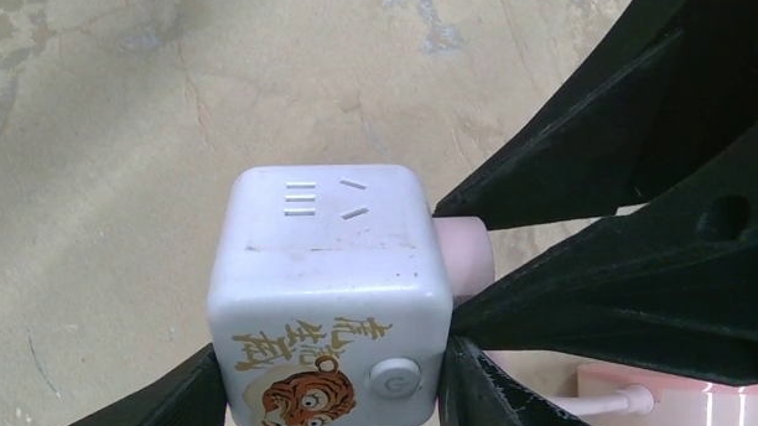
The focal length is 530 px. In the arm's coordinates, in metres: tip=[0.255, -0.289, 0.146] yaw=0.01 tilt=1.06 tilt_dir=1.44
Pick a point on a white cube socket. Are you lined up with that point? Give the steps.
White cube socket: at (335, 285)
Spot straight below the gripper: (342, 345)
Gap right in the picture ≈ -0.009 m
Gap up in the picture ≈ 0.011 m
Picture right, in the arm's axes = (cos(yaw), sin(yaw)) = (cos(0.01), sin(0.01)) = (1.000, 0.010)
Picture up, in the arm's axes = (-sin(yaw), cos(yaw)) = (-0.010, 1.000)
Move = gap right * picture right + gap up * picture up = -0.009 * (1.000, 0.010) + 0.011 * (-0.010, 1.000) = (-0.009, 0.011) m
Target = tip + move = (0.255, -0.289) + (-0.009, 0.011) = (0.246, -0.278) m
Length of the move = sqrt((-0.009)^2 + 0.011^2) = 0.014 m
Lined up (within 0.02 m)? 0.014 < 0.02, so yes
